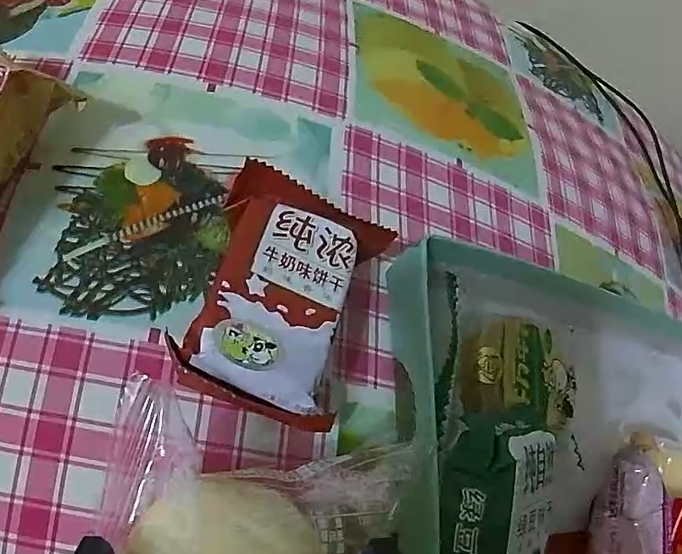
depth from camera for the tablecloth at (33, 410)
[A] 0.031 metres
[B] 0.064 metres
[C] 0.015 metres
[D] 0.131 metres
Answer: D
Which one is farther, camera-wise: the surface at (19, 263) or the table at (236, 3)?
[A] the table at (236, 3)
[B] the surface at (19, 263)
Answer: A
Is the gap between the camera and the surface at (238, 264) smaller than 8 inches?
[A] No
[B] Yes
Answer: B
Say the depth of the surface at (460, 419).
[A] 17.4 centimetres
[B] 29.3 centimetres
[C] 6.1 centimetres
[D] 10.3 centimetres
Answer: A
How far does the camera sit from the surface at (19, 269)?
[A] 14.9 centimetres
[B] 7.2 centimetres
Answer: A
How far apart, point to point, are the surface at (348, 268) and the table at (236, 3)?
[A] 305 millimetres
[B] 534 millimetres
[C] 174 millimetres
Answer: C
